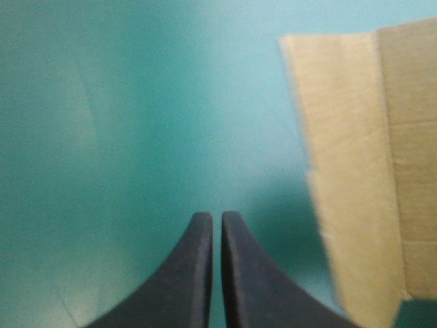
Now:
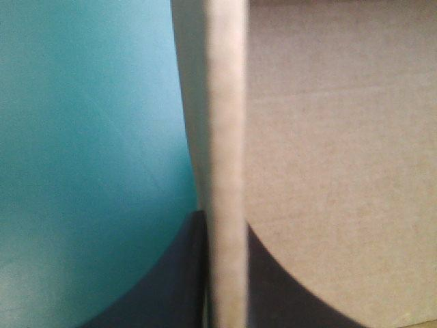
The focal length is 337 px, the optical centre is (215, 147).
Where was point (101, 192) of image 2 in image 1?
[293, 179]
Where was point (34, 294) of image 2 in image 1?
hidden
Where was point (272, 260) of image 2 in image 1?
on the gripper
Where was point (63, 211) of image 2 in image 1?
[267, 191]
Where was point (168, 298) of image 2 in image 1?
on the gripper
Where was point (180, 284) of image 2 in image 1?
on the gripper
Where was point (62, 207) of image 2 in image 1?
[266, 188]
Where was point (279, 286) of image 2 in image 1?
on the gripper
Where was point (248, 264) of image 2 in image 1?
on the gripper
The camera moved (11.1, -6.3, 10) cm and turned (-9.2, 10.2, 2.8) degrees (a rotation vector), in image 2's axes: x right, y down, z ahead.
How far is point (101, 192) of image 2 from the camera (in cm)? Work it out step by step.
Same point in image 1: (293, 179)
Lens distortion: small
Corrected for the turn = (293, 179) rotated by (9.2, -10.2, -2.8) degrees = (232, 122)
Shift in x = 232 - 101 = 131 px
Pixels from centre = 232 - 215 = 17 px
Depth = (focal length × move right - pixels from centre × move ahead) / shift = (337 × 11.1 - 17 × 10) / 131 = (3740.7 - 170) / 131 = 3570.7 / 131 = 27.3 cm
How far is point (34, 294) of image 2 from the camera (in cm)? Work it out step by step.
Same point in image 1: hidden, so can't triangulate
Estimated depth ≈ 25.8 cm
